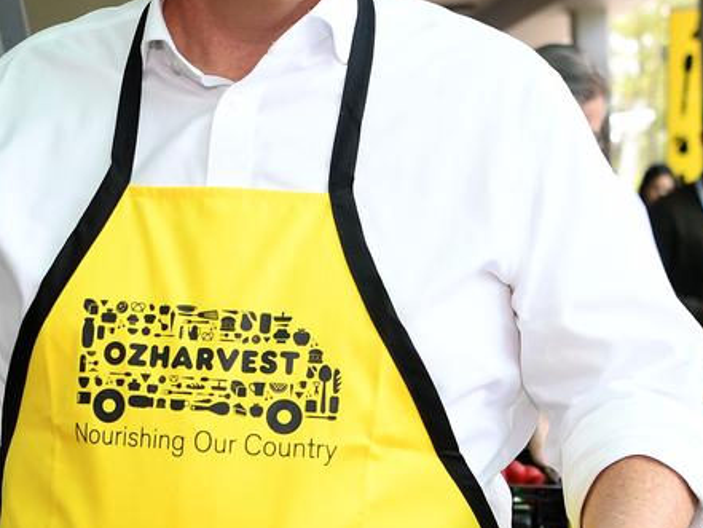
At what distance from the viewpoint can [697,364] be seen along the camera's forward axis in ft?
4.92

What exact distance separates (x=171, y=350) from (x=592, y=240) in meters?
0.42

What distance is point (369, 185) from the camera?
1.55 metres

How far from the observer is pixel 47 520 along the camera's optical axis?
5.15 ft

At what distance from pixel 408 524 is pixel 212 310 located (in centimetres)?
28

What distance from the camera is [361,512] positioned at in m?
1.49

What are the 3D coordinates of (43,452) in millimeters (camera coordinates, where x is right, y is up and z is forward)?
(-309, -189, 1557)

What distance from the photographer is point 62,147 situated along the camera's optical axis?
1642 millimetres

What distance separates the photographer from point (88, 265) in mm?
1550

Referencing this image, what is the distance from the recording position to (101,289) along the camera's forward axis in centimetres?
153

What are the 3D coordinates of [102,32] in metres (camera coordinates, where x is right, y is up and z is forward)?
(-0.28, 0.25, 1.73)

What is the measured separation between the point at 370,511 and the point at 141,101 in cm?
50

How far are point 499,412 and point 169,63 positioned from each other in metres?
0.51

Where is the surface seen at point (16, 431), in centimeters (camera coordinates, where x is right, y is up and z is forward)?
(-34, -17, 159)

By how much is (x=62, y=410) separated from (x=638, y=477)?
56 centimetres

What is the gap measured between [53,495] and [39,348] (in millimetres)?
149

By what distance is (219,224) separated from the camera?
1.53 metres

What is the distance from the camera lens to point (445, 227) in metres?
1.53
